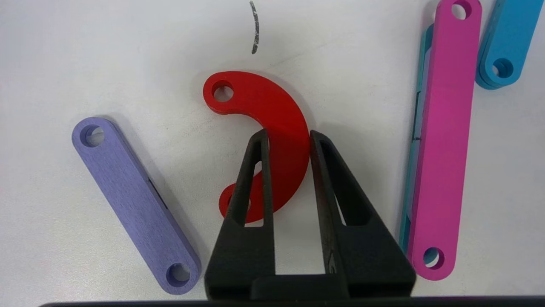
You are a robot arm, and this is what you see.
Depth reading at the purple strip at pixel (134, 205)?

~11.9 centimeters

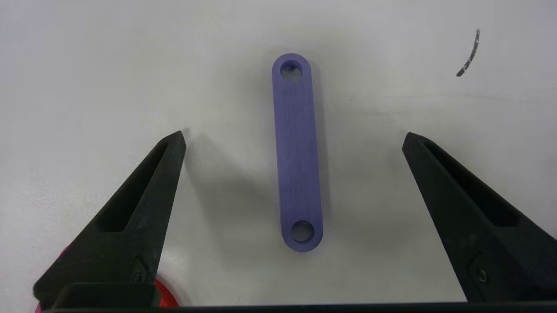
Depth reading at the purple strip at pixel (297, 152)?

~12.4 centimeters

